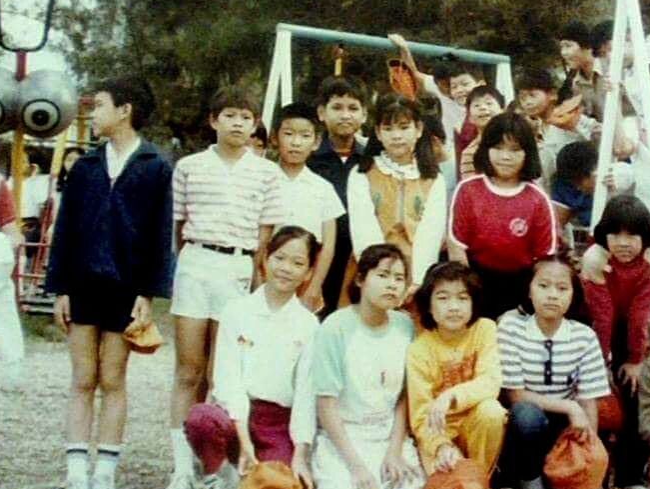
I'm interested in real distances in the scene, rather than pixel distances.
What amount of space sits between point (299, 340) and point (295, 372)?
0.11 metres

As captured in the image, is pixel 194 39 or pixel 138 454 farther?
pixel 194 39

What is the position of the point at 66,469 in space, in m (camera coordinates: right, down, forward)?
(-1.06, 0.92, 5.05)

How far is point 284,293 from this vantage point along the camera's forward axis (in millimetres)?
4368

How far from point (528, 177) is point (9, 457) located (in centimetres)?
253

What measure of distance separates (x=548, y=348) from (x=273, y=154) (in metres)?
8.66

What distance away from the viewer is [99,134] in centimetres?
443

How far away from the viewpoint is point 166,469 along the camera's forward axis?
516 centimetres

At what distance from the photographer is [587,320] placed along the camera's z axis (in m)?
4.52

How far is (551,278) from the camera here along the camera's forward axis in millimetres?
4296

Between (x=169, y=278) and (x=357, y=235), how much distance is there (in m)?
0.81

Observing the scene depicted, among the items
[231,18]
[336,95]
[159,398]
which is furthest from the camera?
[231,18]

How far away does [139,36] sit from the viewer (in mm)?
12234

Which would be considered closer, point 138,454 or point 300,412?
point 300,412

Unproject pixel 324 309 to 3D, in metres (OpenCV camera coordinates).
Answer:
(0.00, 0.27, 5.11)

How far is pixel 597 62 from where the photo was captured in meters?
5.72

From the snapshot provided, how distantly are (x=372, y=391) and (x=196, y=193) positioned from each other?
980 millimetres

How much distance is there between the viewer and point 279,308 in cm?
438

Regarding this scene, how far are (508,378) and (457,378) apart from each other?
201mm

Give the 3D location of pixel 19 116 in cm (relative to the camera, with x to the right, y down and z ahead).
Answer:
(-294, -123, 1186)

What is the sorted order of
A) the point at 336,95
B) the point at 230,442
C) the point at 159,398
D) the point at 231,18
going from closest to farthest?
the point at 230,442
the point at 336,95
the point at 159,398
the point at 231,18

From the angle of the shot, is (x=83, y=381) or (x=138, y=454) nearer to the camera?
(x=83, y=381)

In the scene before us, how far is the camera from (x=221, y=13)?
442 inches
